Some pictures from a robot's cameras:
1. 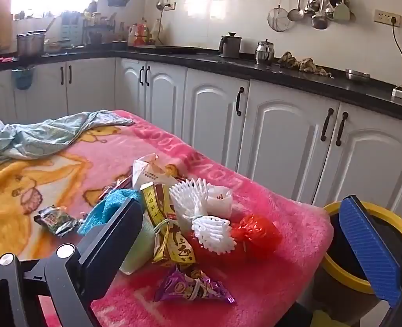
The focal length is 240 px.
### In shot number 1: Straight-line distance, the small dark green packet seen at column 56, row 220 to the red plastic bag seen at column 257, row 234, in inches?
11.7 inches

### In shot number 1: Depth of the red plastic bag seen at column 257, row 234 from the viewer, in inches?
11.3 inches

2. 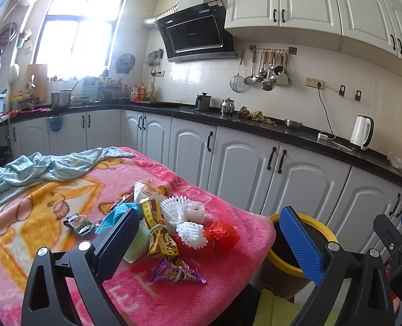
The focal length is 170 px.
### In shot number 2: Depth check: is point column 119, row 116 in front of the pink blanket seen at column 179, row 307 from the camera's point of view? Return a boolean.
false

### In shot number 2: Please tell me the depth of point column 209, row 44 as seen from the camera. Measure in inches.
54.1 inches

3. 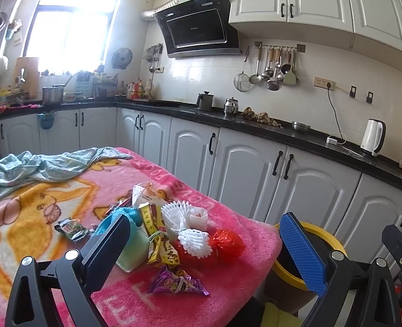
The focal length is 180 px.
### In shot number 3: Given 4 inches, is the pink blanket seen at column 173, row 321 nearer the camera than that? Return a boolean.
false

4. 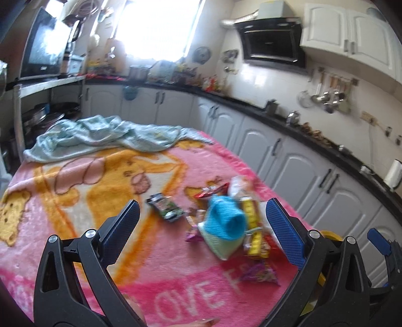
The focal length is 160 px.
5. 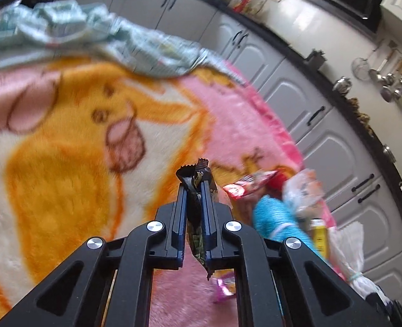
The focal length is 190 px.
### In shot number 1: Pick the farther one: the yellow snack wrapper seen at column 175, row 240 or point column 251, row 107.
point column 251, row 107

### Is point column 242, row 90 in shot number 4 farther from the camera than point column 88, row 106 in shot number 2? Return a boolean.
true

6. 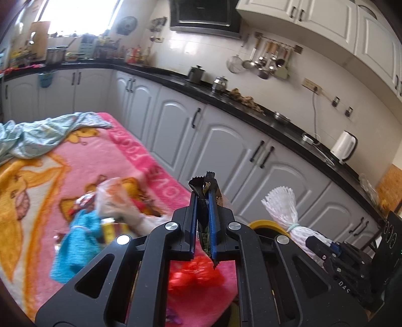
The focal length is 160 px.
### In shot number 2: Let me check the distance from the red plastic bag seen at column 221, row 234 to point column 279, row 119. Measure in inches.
49.6 inches

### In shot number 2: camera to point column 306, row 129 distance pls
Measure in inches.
44.0 inches

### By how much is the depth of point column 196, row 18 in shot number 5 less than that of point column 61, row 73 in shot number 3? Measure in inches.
7.5 inches

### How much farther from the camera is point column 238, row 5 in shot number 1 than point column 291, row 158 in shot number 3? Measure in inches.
25.4 inches

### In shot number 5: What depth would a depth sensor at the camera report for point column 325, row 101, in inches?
29.4 inches

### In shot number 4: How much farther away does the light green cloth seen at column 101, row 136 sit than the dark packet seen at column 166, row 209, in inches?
6.1 inches

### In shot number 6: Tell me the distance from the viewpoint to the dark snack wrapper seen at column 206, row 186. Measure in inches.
4.8 inches

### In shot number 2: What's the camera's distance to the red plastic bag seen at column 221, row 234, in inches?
11.1 inches

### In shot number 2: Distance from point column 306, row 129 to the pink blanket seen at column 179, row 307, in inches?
52.6 inches

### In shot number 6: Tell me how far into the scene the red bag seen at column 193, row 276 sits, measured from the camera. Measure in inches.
6.9 inches

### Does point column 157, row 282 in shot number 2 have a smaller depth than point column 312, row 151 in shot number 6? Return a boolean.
true

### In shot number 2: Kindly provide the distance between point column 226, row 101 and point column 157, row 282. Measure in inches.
50.8 inches

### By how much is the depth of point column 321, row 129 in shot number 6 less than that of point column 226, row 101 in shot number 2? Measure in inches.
13.8 inches

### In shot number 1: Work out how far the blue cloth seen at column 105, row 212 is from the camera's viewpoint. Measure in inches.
10.0 inches

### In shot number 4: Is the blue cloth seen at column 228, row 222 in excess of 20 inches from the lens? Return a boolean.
false

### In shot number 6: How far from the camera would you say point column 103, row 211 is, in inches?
7.9 inches

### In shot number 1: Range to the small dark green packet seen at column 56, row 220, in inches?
12.6 inches

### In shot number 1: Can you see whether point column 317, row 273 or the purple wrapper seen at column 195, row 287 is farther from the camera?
point column 317, row 273

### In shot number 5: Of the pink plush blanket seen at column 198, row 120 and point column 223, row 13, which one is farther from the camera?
point column 223, row 13

